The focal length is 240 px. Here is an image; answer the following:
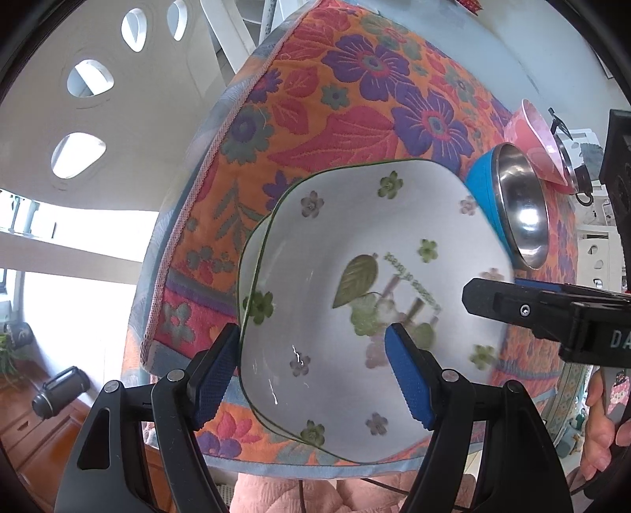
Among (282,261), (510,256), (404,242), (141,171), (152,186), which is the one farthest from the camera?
(152,186)

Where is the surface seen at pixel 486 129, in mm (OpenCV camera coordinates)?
(235, -181, 228)

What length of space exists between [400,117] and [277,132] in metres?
0.119

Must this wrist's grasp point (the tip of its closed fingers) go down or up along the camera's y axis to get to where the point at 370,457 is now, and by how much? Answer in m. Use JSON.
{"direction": "down", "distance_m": 0.076}

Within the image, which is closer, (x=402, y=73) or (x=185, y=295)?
(x=185, y=295)

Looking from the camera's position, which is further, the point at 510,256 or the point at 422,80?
the point at 422,80

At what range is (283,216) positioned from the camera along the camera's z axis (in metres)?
0.097

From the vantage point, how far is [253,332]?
9.3 centimetres

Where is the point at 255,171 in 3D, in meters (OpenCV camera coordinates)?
(-0.039, -0.062, 0.152)

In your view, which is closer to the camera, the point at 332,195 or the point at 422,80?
the point at 332,195

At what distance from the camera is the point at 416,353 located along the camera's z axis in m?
0.082

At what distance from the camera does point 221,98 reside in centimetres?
16.0

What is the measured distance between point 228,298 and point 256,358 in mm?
63

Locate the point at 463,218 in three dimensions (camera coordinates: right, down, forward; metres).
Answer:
(0.090, -0.027, 0.123)

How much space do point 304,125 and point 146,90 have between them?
164 millimetres

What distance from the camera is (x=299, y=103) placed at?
0.161 metres

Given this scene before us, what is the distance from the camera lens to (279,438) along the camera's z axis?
0.156 meters

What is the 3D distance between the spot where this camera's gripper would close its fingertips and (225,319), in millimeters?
56

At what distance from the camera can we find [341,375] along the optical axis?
11.2 cm

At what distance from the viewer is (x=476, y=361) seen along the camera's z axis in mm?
128

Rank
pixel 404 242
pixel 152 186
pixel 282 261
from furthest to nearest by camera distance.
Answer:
pixel 152 186
pixel 404 242
pixel 282 261

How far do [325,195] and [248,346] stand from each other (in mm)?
71

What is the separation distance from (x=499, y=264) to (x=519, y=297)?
6.5 centimetres

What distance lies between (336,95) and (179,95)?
0.174m

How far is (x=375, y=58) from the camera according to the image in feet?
0.612

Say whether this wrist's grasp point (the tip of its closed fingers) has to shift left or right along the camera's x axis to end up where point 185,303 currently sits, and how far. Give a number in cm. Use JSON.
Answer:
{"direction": "left", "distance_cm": 8.0}

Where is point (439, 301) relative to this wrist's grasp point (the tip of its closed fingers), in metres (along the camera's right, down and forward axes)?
(0.077, -0.012, 0.001)
